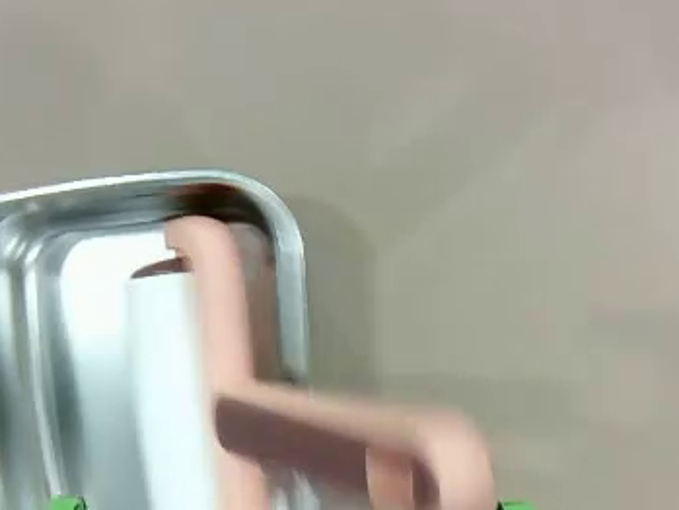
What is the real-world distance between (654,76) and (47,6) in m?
0.266

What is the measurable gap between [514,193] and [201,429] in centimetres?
15.5

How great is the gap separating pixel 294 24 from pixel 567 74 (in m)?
0.115

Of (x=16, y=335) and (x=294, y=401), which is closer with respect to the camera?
(x=294, y=401)

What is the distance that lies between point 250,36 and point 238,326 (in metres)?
0.127

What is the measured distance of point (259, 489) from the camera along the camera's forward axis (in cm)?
22.6

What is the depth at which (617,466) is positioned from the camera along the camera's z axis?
0.285 m

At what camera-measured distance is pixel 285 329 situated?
9.05 inches

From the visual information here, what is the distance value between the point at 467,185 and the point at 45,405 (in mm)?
200

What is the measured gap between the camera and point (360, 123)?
28.2cm

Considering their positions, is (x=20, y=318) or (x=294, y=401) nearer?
(x=294, y=401)

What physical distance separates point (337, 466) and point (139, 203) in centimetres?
14.2

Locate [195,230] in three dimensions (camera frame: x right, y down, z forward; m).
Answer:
(-0.047, -0.008, 0.230)

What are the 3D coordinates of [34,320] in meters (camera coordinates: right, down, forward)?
(-0.129, 0.025, 0.278)

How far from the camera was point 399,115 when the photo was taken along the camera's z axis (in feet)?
0.927

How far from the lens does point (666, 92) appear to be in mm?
284

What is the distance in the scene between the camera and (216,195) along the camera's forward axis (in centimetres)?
25.0

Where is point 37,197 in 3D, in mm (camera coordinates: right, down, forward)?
(-106, -22, 233)

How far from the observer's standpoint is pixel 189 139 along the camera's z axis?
282mm

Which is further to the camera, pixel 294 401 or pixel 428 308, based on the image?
pixel 428 308

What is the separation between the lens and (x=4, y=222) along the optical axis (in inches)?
9.64
